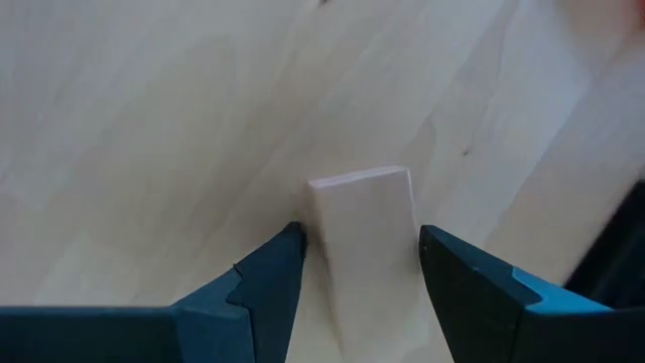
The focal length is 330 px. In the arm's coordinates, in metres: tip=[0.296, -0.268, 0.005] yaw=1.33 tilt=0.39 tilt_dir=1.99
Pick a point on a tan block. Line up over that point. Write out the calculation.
Tan block: pixel (365, 242)
Going straight down, the gripper lands at: (355, 242)
Error right in the picture ≈ 0.000 m
Error up in the picture ≈ 0.002 m
Picture right, in the arm's axes = (cos(yaw), sin(yaw)) = (cos(1.33), sin(1.33)) = (0.238, 0.971)
Picture up, in the arm's axes = (-sin(yaw), cos(yaw)) = (-0.971, 0.238)
Move = error right * picture right + error up * picture up = 0.000 * (0.238, 0.971) + 0.002 * (-0.971, 0.238) = (-0.002, 0.000) m
Target = tip + move = (0.296, -0.268) + (-0.002, 0.000) = (0.294, -0.268) m
Distance to move = sqrt((-0.002)^2 + 0.000^2) = 0.002 m
Already lined up (within 0.02 m)? 0.002 < 0.02, so yes
